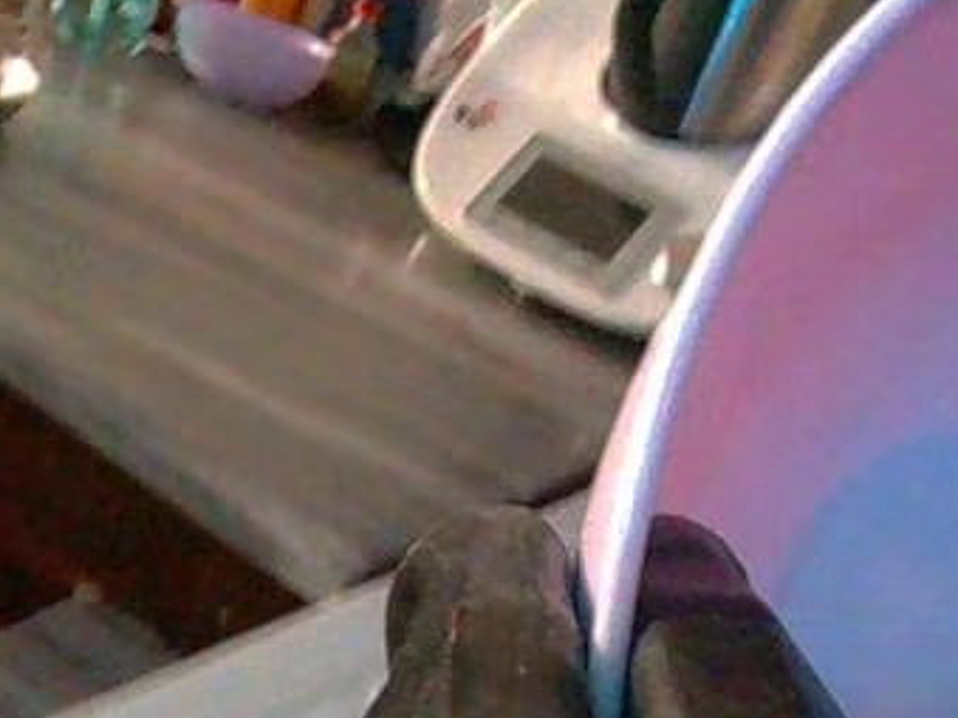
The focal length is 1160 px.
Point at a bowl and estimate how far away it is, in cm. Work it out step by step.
Pixel: (255, 60)
Edges: (176, 32), (316, 84)
Size in the image = √((316 − 176)² + (84 − 32)²) = 149 px
True size ≈ 12.0 cm
Distance from the camera = focal length × true size ÷ size in the image = 1160 × 12.0 ÷ 149 = 93.4 cm
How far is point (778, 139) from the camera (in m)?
0.076
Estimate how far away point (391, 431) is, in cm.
45.8
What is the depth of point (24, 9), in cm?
85.3
